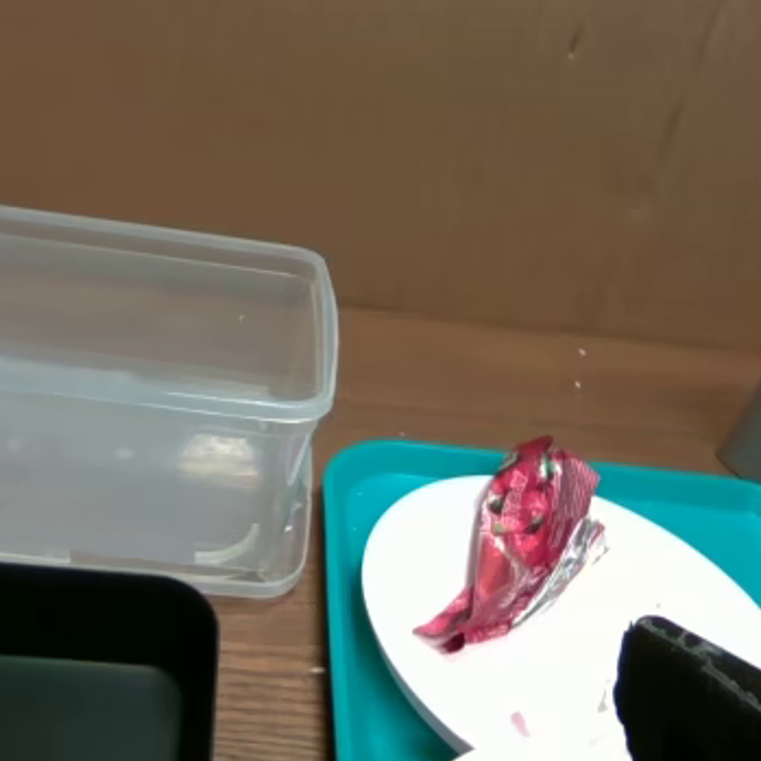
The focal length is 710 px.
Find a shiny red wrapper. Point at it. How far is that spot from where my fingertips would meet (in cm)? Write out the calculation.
Where the fingertips would meet: pixel (276, 644), depth ≈ 9.5 cm
Shiny red wrapper: pixel (535, 535), depth ≈ 33.7 cm
Forward = object depth - fingertip depth = 33.7 - 9.5 = 24.2 cm
Right of the fingertips ≈ 12.1 cm
Down from the fingertips ≈ 3.4 cm
Distance = √(forward² + right² + down²) = √(24.2² + 12.1² + 3.4²) = 27.3 cm
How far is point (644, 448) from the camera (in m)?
0.484
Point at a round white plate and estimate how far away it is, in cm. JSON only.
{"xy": [539, 674], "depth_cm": 29.6}
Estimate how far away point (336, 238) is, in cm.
59.3
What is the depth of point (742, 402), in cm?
56.6
